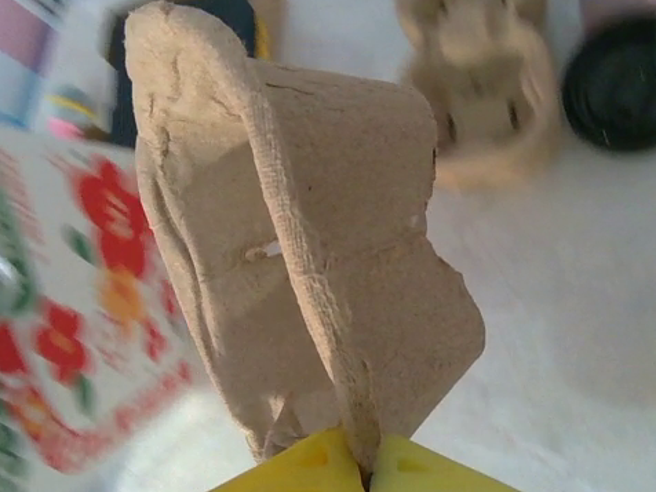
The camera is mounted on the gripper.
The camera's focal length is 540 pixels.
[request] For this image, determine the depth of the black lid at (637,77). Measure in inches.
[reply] About 14.1 in.
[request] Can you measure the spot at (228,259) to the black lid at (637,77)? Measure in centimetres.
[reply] About 33.6 cm.
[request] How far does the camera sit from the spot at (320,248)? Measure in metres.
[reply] About 0.083 m.
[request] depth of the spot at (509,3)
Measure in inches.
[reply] About 14.4 in.
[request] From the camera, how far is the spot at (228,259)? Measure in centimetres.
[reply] About 15.3 cm.
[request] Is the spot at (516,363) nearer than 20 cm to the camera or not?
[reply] No.
